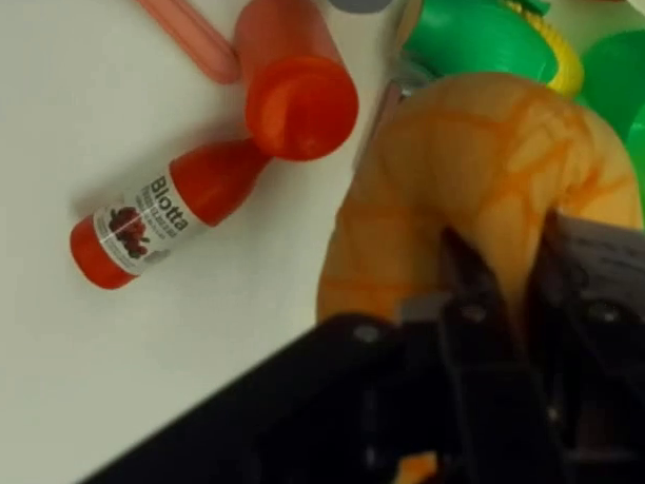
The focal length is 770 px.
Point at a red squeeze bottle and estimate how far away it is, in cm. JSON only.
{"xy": [172, 206], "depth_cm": 30.6}
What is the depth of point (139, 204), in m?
0.309
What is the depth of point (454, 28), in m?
0.272
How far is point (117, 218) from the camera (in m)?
0.310
